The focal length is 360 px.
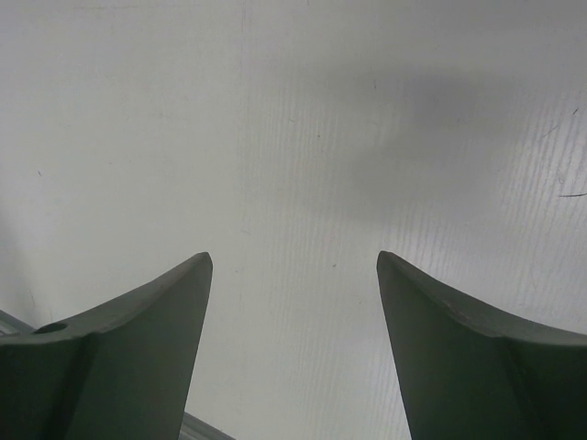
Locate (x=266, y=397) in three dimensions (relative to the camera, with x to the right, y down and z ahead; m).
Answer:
(-0.033, 0.186, 0.364)

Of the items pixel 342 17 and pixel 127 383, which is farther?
pixel 342 17

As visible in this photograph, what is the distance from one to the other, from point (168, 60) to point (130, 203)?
0.150 meters

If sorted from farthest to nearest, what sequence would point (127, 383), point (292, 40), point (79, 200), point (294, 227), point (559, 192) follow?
point (79, 200), point (294, 227), point (292, 40), point (559, 192), point (127, 383)

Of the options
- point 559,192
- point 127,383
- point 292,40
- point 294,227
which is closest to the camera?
point 127,383

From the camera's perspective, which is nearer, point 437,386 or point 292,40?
point 437,386

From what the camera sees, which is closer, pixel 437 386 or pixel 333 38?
pixel 437 386

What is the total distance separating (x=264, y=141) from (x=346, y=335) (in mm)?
174

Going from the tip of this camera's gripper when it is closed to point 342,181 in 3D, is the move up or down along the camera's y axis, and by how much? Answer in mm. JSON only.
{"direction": "up", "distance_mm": 44}

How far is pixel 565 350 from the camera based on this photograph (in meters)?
0.047

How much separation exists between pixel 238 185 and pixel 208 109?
2.62 inches

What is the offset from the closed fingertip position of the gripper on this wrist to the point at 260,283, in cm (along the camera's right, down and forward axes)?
(-3.3, 4.2, 17.2)

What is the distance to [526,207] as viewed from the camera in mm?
214

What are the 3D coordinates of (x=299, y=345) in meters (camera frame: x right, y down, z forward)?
(0.001, 0.116, 0.323)

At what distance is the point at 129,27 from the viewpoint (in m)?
0.308

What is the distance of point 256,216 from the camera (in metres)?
0.302

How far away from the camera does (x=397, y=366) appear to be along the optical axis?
126 mm

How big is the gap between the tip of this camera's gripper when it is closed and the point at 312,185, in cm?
12.9

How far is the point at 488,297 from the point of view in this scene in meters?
0.239

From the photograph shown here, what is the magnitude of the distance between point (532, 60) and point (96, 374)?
0.238 metres

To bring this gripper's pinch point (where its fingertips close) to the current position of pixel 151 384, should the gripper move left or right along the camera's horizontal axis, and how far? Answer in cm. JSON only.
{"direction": "left", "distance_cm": 3.7}

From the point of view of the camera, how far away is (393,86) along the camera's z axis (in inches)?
8.94

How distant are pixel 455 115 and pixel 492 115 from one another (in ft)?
0.065

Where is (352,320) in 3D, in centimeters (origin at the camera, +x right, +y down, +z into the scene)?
(4.5, 8.4, 29.1)

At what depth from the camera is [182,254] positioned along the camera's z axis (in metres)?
0.354

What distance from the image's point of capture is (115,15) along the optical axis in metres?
0.312

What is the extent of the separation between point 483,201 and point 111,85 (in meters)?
0.334
